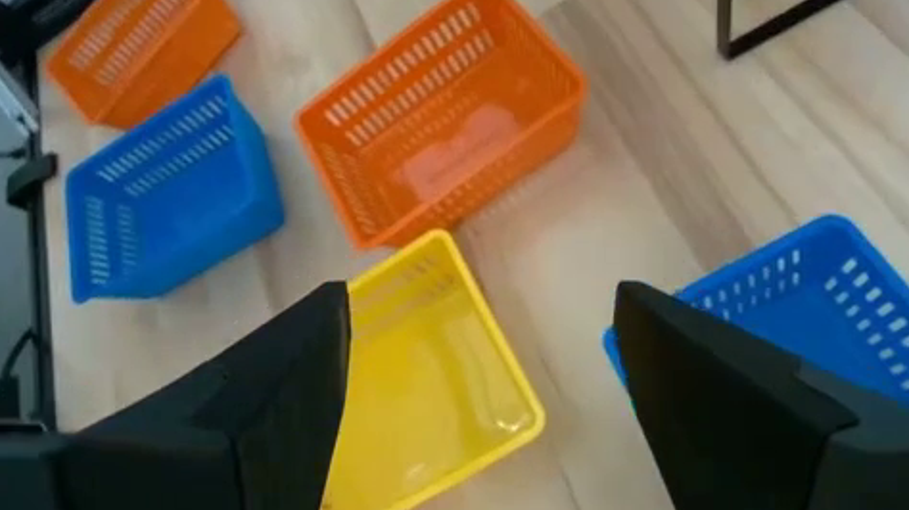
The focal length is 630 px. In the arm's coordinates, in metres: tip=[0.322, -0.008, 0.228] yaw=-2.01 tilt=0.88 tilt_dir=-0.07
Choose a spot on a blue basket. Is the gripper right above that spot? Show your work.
Blue basket: pixel (839, 326)
Spot straight below the gripper: (645, 424)
Offset right in the picture ≈ 0.093 m
Offset up in the picture ≈ 0.039 m
Picture right, in the arm's axes = (cos(yaw), sin(yaw)) = (cos(-2.01), sin(-2.01)) = (-0.425, -0.905)
Picture up, in the arm's axes = (-sin(yaw), cos(yaw)) = (0.905, -0.425)
Move = offset right · picture right + offset up · picture up = 0.093 · (-0.425, -0.905) + 0.039 · (0.905, -0.425) = (-0.004, -0.101) m
Target = tip + move = (0.322, -0.008) + (-0.004, -0.101) = (0.318, -0.109) m
Length of the move = √((-0.004)² + (-0.101)²) = 0.101 m
Lined up (within 0.02 m)? 0.101 ≥ 0.02, so no
